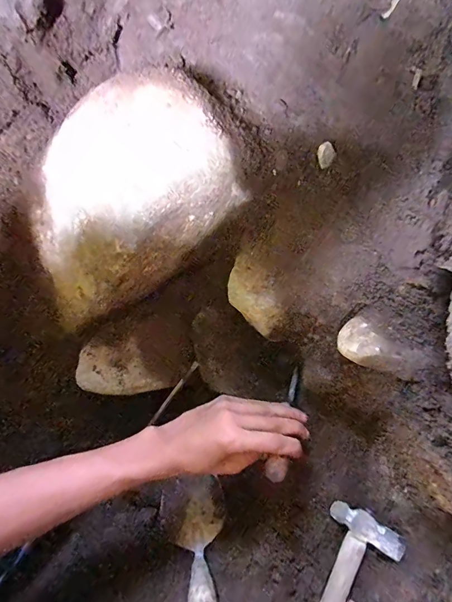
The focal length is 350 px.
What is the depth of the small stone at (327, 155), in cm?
43.7
